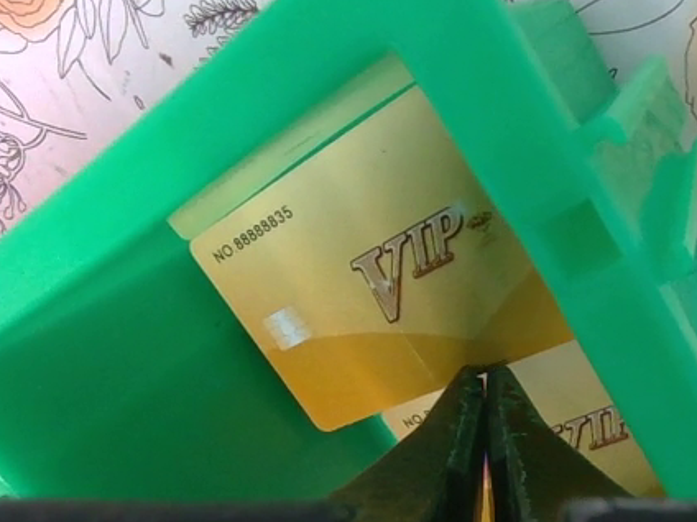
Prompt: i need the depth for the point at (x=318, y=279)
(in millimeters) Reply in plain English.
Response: Close to 137 mm.

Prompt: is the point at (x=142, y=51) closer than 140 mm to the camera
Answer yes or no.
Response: No.

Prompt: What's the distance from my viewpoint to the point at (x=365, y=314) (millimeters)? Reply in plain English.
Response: The point at (x=365, y=314) sits about 136 mm away.

